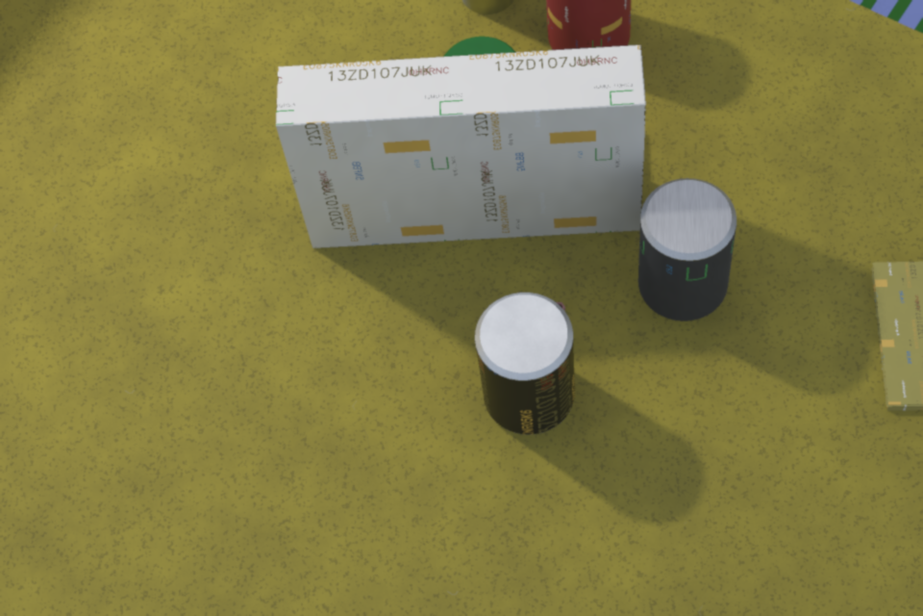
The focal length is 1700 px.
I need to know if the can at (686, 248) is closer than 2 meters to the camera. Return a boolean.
true

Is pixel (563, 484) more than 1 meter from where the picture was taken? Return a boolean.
true

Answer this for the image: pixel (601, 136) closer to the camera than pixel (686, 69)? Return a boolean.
true

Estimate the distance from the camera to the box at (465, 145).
roughly 1.32 meters

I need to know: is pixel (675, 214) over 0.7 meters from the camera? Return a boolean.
true

